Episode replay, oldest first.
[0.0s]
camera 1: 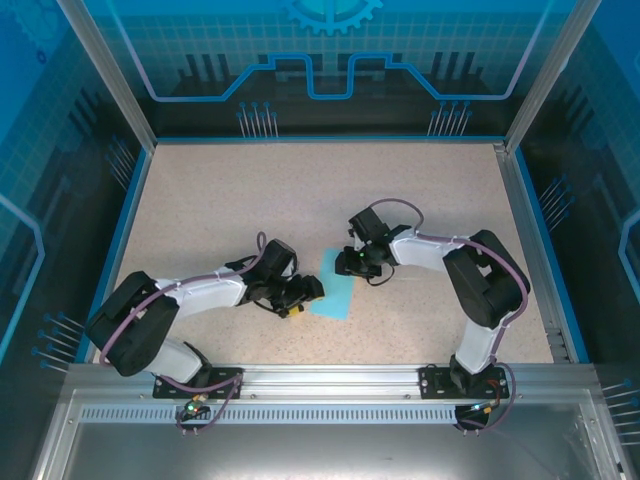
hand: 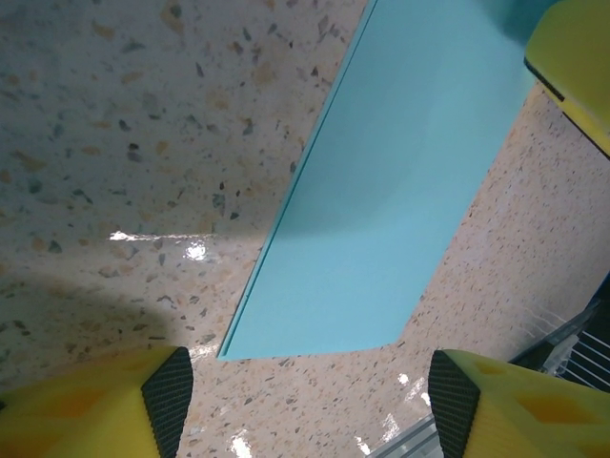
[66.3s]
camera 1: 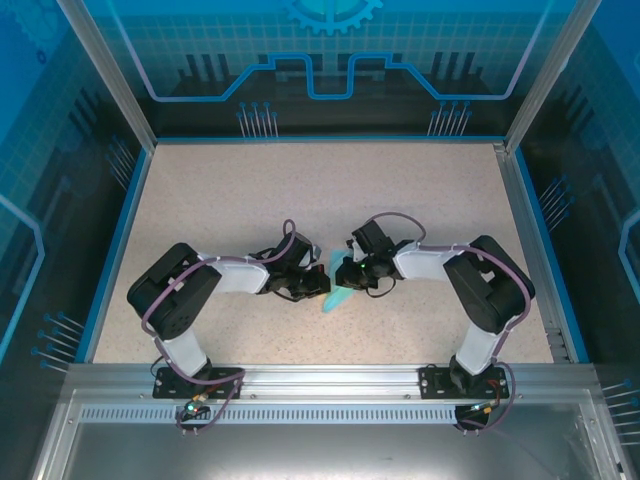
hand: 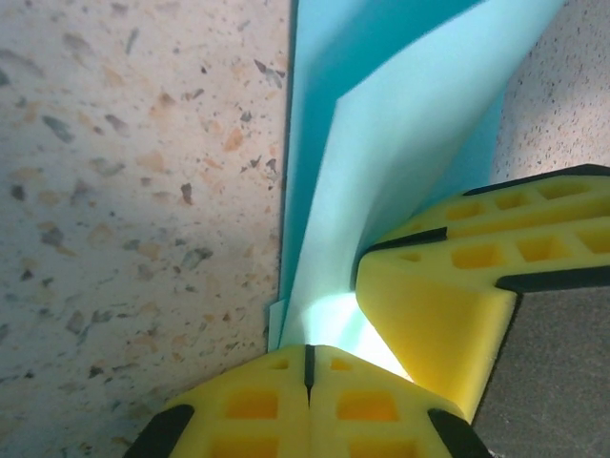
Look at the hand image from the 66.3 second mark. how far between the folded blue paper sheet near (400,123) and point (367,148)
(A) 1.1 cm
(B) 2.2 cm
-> A
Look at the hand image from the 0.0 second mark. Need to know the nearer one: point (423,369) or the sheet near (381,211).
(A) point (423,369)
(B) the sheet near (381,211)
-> B
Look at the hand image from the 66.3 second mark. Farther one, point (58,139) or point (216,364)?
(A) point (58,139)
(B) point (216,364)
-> B
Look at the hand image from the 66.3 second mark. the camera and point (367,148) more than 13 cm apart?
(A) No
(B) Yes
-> A
